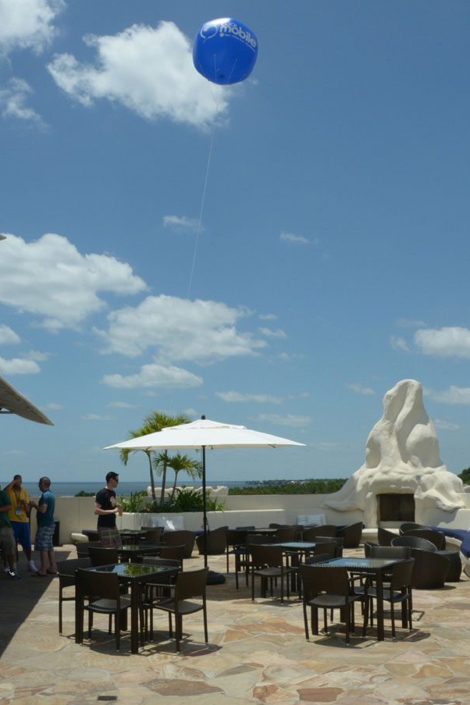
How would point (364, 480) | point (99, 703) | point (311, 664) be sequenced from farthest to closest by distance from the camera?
point (364, 480)
point (311, 664)
point (99, 703)

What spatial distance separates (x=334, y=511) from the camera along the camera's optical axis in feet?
64.4

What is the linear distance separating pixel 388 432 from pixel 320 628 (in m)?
13.9

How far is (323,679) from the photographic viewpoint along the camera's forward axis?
19.1ft

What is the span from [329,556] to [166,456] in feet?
33.6

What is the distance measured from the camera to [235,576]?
1207 centimetres

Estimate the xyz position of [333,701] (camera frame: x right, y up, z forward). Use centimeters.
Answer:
(72, -254, 520)

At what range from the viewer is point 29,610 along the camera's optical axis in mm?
8870

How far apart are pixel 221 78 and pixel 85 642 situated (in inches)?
344

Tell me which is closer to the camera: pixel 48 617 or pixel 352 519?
pixel 48 617

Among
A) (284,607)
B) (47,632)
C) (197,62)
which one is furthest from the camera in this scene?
(197,62)

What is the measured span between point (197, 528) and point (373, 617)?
7.86 m

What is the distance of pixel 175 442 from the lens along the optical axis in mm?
10443

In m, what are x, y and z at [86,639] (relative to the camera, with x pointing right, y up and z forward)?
(-1.55, -2.99, 7.40)

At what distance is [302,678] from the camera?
585cm

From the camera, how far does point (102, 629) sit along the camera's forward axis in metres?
8.01

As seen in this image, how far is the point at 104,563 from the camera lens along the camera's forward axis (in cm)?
870

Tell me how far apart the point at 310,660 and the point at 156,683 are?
152 centimetres

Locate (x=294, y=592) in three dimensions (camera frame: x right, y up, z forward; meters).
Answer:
(0.87, -3.51, 10.44)

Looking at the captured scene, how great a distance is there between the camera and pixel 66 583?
7802mm

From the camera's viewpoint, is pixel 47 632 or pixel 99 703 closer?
pixel 99 703

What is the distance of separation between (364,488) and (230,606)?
11.3 m

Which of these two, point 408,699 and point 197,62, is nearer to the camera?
point 408,699
